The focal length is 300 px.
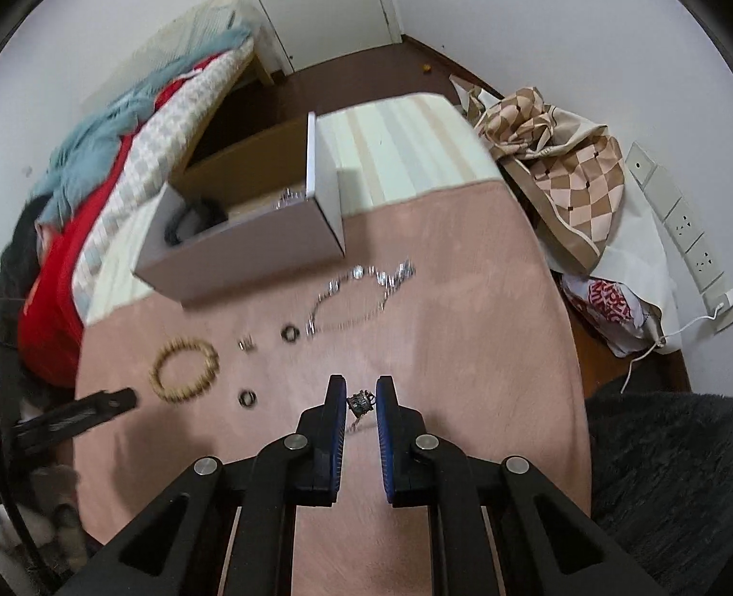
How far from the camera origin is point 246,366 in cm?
20.9

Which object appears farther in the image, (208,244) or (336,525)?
(208,244)

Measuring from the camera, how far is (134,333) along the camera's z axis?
0.860ft

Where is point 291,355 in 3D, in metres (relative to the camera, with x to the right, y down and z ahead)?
(-0.054, 0.041, 0.205)

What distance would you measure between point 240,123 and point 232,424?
1.832 meters

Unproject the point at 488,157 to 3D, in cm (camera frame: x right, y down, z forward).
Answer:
(12.0, -13.9, 24.9)

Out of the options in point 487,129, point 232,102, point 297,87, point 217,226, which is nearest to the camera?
point 217,226

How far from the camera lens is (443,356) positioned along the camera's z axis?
0.591ft

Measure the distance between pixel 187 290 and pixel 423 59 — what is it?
1.934 meters

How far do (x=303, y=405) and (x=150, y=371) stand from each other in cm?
17.6

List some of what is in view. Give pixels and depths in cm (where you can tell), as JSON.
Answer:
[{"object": "white cardboard box", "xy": [248, 266], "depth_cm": 22.4}, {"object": "silver chain bracelet", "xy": [362, 293]}, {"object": "checked bag", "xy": [563, 175], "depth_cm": 51.1}]

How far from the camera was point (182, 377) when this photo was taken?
0.719 feet

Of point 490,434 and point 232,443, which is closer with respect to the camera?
point 490,434

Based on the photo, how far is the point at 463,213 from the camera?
22.4cm

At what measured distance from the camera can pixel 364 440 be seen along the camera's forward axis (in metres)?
0.168

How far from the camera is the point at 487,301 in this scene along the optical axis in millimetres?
189

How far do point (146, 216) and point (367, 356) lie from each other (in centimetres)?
44.4

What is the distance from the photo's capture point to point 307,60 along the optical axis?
5.450 feet
